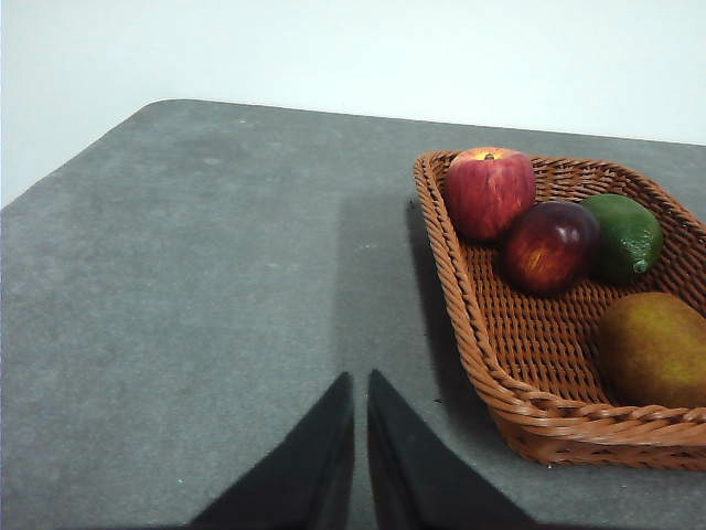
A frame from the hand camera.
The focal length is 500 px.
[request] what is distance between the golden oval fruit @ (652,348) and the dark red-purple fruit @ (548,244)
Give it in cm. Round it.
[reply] 9
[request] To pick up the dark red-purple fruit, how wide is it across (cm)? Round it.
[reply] 7
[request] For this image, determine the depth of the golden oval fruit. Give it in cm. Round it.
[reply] 25
